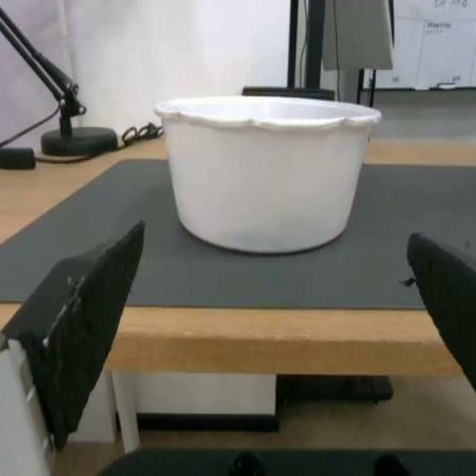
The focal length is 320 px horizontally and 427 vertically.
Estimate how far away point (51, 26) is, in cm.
75.3
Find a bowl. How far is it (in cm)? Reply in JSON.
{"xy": [269, 172], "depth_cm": 27.2}
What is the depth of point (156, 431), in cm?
115.8
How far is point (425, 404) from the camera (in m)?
1.305
